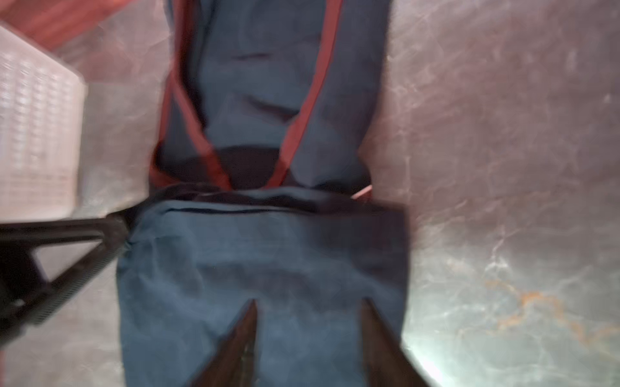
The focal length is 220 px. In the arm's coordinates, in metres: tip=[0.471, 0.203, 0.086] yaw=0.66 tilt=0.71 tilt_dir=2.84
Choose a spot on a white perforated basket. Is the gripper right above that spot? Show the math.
White perforated basket: pixel (48, 160)
Where the gripper would land: (340, 277)
Offset right in the image ≈ -0.380 m
Offset up in the image ≈ 0.107 m
Image right, in the arm's axes = (cos(yaw), sin(yaw)) = (cos(0.66), sin(0.66)) = (0.790, 0.613)
Image up, in the arm's axes = (-sin(yaw), cos(yaw)) = (-0.613, 0.790)
Move = offset right × image right + offset up × image up = -0.380 × (0.790, 0.613) + 0.107 × (-0.613, 0.790) = (-0.366, -0.148) m
Goal = tip + move = (0.471, 0.203) + (-0.366, -0.148) = (0.105, 0.055) m
Distance to move = √((-0.366)² + (-0.148)²) = 0.395 m
Lined up (within 0.02 m)? 0.395 ≥ 0.02, so no
